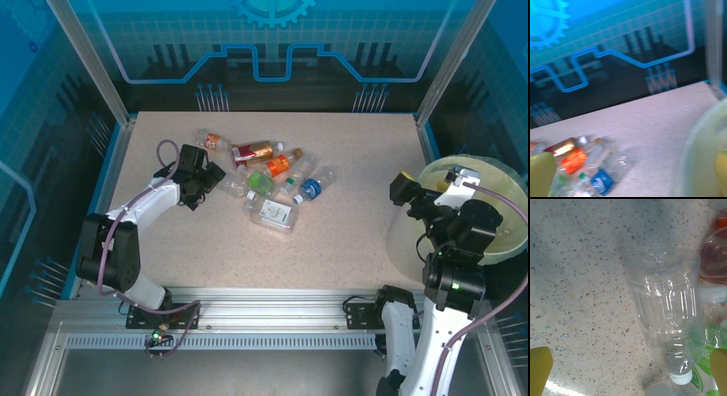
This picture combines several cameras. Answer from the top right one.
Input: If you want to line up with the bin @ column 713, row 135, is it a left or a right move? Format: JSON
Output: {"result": "right"}
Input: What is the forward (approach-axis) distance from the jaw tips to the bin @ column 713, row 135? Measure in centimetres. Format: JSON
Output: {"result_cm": 10}
